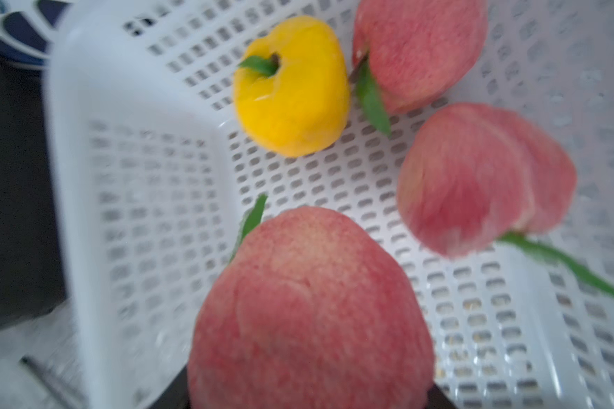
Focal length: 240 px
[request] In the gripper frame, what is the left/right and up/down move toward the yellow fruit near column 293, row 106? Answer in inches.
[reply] left: 0.3 inches, then up: 3.0 inches
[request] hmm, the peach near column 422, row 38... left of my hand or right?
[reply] right
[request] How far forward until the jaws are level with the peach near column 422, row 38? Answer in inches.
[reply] 3.0 inches
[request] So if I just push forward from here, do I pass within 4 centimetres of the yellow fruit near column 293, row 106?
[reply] no
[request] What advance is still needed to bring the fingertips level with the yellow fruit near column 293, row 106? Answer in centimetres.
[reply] 8.3 centimetres
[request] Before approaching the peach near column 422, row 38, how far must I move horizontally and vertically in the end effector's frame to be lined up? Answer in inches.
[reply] right: 2.3 inches, then up: 4.1 inches
